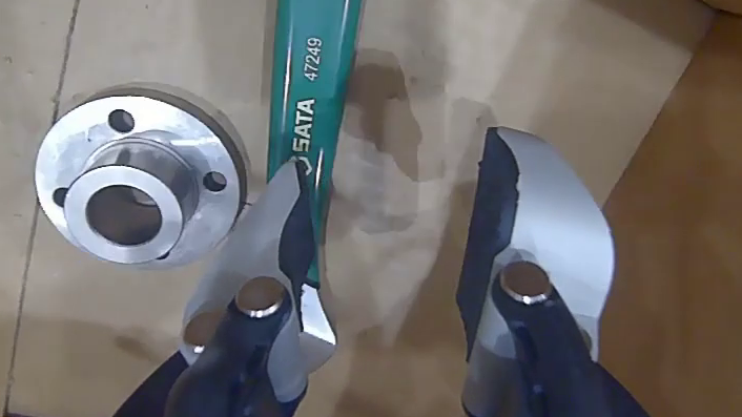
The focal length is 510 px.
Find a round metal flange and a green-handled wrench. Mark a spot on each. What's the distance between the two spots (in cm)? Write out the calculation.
Round metal flange: at (141, 189), depth ≈ 13.4 cm
Green-handled wrench: at (316, 37), depth ≈ 13.3 cm
Gap in the image plane ≈ 6.2 cm
Depth gap = 13.4 − 13.3 = 0.1 cm
Distance = √(gap in the image plane² + depth gap²) = √(6.2² + 0.1²) = 6.2 cm
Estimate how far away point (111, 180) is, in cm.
12.8
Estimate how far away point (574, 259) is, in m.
0.097
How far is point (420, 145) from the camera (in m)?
0.158
